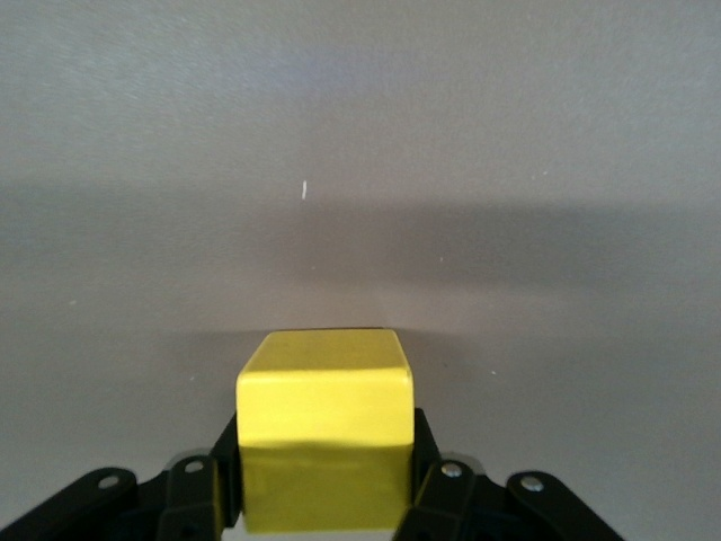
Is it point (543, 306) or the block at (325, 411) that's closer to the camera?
the block at (325, 411)
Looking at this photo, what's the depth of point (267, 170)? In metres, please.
0.153 metres
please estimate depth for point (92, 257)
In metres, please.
0.160 metres
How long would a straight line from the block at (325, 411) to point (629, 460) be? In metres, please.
0.149 metres
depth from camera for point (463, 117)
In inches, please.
5.9 inches
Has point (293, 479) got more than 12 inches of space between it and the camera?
no
